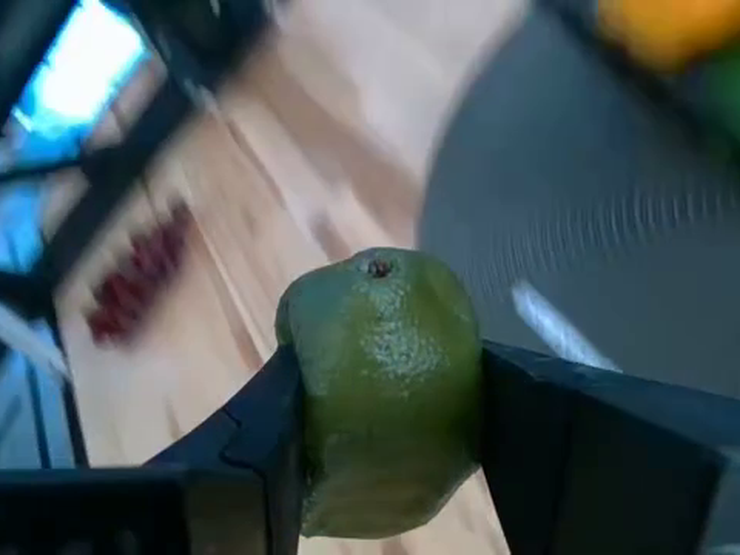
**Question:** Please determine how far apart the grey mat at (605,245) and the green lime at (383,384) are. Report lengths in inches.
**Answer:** 8.6in

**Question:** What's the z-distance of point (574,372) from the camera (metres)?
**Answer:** 0.079m

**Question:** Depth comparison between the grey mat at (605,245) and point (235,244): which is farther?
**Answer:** point (235,244)

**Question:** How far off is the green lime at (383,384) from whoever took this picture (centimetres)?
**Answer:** 8.7cm

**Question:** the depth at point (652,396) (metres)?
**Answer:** 0.065m

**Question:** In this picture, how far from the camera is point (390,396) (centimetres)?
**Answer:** 8.7cm

